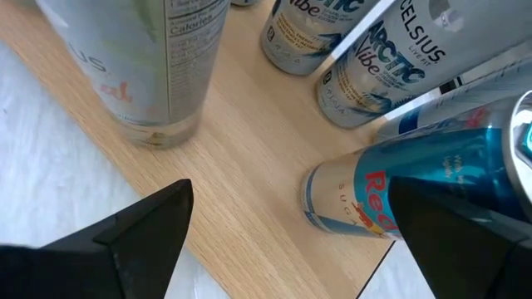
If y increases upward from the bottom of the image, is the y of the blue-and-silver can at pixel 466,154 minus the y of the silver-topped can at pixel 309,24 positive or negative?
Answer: negative
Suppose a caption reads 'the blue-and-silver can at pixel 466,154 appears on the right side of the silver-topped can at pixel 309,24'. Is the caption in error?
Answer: no
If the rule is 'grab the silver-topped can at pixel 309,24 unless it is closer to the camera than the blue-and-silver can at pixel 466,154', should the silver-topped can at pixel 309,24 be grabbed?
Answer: yes
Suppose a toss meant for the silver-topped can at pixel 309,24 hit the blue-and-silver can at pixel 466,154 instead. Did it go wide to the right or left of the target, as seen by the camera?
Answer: right
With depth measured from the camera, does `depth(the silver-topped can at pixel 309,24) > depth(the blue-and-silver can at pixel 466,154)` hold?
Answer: yes
